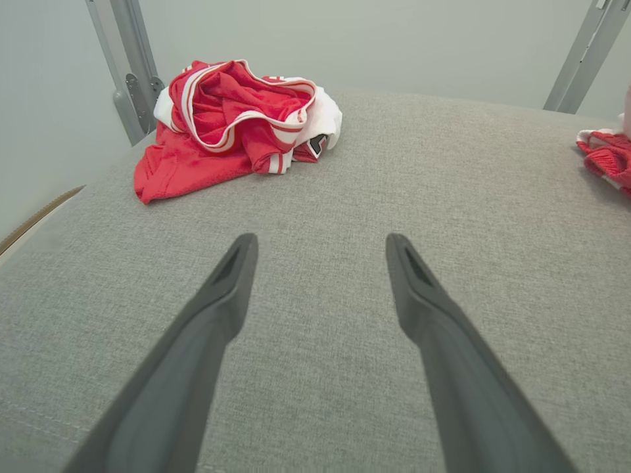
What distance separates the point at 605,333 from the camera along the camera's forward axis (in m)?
0.19

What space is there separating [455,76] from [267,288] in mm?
720

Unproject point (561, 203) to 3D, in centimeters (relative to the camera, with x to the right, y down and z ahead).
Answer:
(20.3, -2.7, 26.2)

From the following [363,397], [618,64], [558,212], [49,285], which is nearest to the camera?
[363,397]

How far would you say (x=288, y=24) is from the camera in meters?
0.70

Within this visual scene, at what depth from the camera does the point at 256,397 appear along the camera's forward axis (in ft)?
0.57

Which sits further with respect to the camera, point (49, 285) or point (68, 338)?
point (49, 285)

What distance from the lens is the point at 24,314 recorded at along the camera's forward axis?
0.668 feet

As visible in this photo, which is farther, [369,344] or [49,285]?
[49,285]

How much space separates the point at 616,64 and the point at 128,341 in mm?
951

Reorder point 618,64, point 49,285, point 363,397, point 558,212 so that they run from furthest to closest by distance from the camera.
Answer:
point 618,64 > point 558,212 > point 49,285 > point 363,397

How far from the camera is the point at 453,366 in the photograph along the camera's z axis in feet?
0.22

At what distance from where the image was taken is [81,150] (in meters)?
0.65

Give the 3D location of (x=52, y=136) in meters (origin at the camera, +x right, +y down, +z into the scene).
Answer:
(-0.492, -0.187, 0.576)

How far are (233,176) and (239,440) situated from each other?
0.651 feet

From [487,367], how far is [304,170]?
24.8cm

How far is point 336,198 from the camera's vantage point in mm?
264

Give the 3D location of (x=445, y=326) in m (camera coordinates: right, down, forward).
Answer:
(0.029, 0.020, 0.073)

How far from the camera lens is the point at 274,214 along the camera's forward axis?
0.830 feet

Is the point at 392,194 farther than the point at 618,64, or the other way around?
the point at 618,64

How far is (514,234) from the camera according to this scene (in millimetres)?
238

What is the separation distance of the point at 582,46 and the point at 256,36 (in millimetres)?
691

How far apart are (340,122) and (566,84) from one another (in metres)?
0.67
